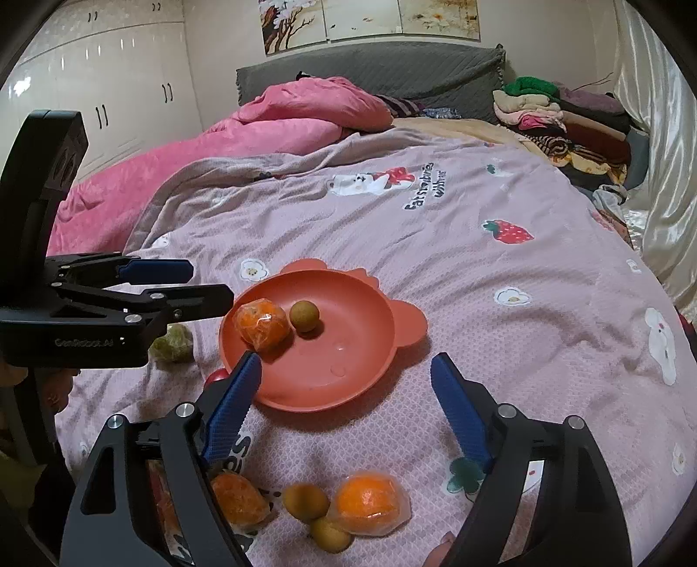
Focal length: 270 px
How much distance separates the camera from pixel 221,394?

Approximately 8.1 centimetres.

How much distance separates the camera from pixel 183,229?

Approximately 37.0 centimetres.

How much distance separates the camera from pixel 566,322?

Approximately 17.4 centimetres.

How much distance separates the camera from pixel 323,208?

Approximately 37.8 centimetres.

How much distance separates the camera from pixel 458,389?

Approximately 8.4 centimetres.

How much distance separates the camera from pixel 354,90?

Approximately 82.1 centimetres.

